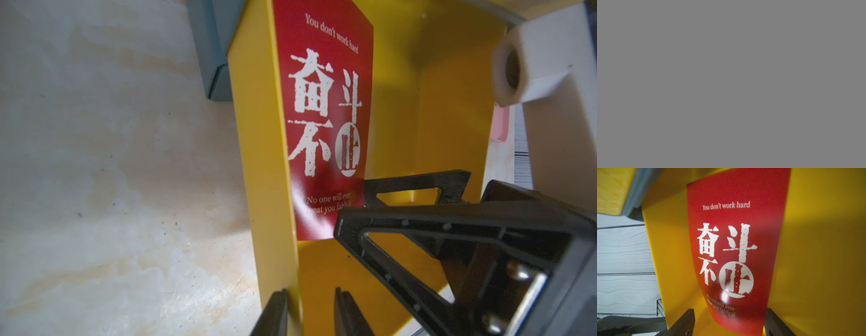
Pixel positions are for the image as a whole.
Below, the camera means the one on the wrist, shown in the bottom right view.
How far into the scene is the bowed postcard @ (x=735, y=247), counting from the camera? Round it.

8 centimetres

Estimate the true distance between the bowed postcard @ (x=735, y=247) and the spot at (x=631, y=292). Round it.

54 centimetres

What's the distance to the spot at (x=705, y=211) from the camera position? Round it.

9 centimetres

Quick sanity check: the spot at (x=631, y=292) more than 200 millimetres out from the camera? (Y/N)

Y

